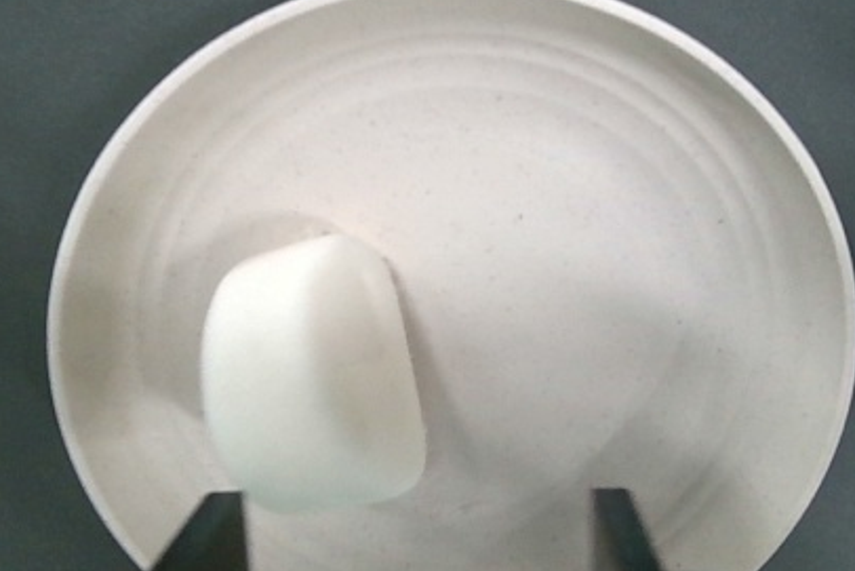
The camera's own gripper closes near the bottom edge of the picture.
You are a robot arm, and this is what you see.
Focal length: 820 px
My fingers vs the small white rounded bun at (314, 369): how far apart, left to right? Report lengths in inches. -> It comes to 1.0 inches to the left.
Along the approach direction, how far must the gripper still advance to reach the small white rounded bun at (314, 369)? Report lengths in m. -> Close to 0.021 metres.
